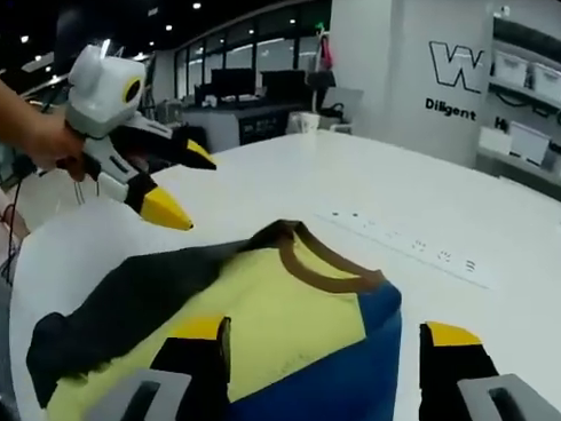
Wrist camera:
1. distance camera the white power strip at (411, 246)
30.6 cm.
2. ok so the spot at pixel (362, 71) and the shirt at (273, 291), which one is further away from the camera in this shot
The spot at pixel (362, 71).
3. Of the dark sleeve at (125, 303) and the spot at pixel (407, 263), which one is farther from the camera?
The spot at pixel (407, 263).
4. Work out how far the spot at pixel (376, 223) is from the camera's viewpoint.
36.2 cm.
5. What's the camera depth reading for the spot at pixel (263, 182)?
51.2 cm.
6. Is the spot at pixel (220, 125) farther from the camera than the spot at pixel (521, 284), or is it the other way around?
The spot at pixel (220, 125).
